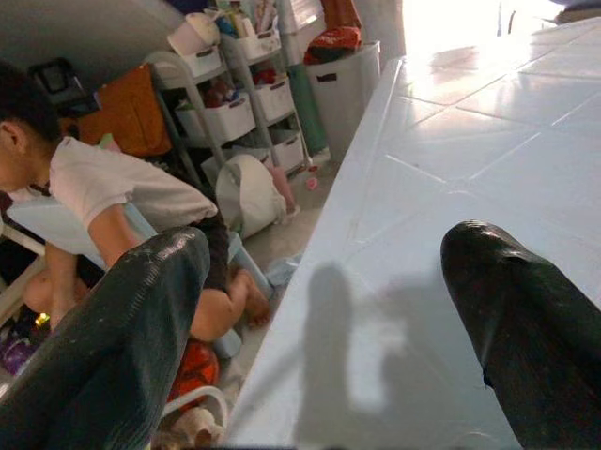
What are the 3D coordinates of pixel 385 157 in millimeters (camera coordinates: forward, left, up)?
(350, -76, 62)

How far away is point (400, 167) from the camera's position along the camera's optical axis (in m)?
0.324

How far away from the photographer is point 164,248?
8.0 centimetres

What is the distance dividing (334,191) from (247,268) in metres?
0.856

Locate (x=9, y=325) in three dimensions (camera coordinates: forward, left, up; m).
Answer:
(1.259, 0.978, -0.336)

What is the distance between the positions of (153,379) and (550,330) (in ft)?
0.225

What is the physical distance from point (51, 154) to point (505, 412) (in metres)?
0.948

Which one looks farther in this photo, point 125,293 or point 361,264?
point 361,264

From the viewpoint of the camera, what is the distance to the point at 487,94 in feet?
1.416

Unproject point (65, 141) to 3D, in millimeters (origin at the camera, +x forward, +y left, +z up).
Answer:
(821, 518, 183)

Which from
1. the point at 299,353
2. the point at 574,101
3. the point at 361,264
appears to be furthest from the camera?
the point at 574,101

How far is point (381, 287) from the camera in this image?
0.205 meters

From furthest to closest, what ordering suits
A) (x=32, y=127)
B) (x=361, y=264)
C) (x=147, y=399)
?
(x=32, y=127) → (x=361, y=264) → (x=147, y=399)

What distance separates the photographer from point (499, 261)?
7.6cm

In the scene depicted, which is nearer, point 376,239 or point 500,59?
point 376,239

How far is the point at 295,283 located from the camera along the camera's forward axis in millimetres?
227

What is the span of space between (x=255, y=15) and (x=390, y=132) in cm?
131.2

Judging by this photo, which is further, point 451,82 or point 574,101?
point 451,82

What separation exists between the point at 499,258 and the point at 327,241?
0.178 meters

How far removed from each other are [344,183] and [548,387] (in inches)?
10.74

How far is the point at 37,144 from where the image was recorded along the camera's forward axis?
0.773 meters

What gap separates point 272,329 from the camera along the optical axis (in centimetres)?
18.8

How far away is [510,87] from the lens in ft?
1.414
